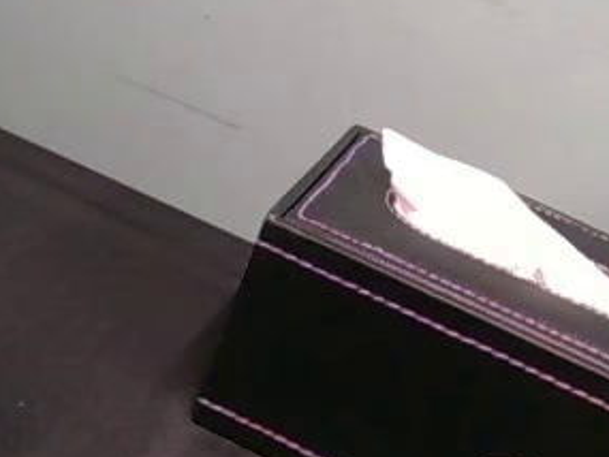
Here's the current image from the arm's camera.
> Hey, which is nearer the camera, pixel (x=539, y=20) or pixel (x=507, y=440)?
Closer: pixel (x=507, y=440)
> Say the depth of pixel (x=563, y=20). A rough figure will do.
Approximately 607 millimetres.
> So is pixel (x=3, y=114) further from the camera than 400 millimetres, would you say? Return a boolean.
true
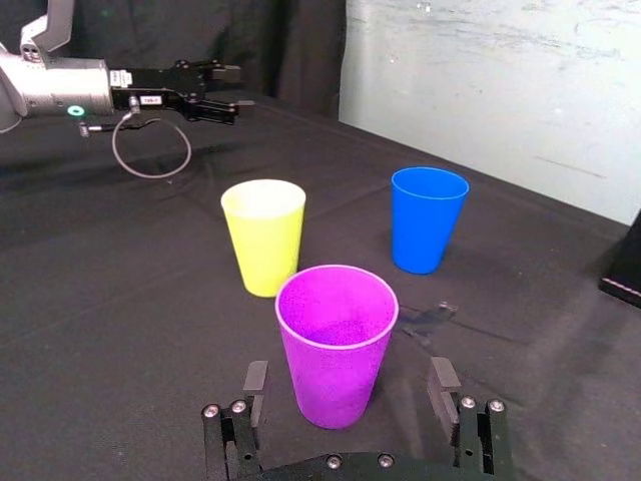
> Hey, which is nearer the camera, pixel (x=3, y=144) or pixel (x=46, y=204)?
Closer: pixel (x=46, y=204)
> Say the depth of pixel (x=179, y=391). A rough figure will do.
Approximately 252 millimetres.
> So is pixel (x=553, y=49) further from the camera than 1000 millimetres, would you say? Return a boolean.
false
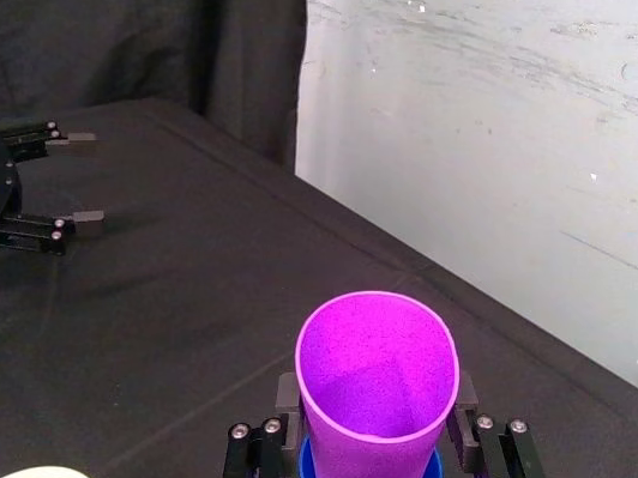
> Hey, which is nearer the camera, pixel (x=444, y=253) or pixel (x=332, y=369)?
Closer: pixel (x=332, y=369)
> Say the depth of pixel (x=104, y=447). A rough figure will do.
Approximately 295 millimetres.
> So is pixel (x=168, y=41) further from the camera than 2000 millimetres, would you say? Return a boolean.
false
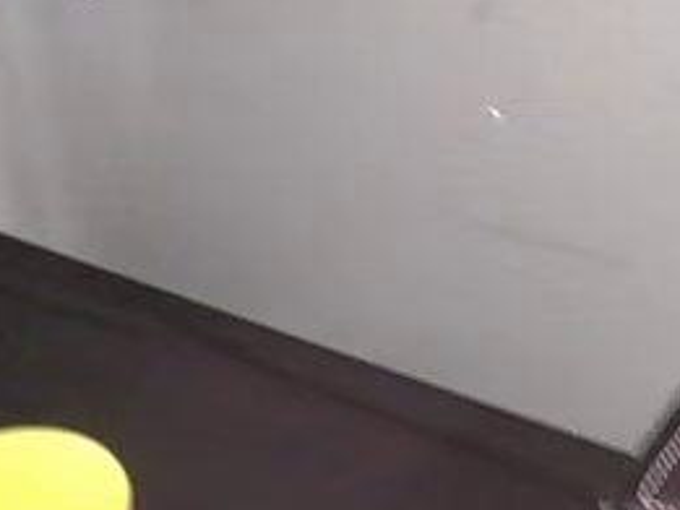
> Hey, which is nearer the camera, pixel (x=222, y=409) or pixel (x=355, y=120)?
Closer: pixel (x=222, y=409)
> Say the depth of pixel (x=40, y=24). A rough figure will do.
Approximately 953 millimetres.
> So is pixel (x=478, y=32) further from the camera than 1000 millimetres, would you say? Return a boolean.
false
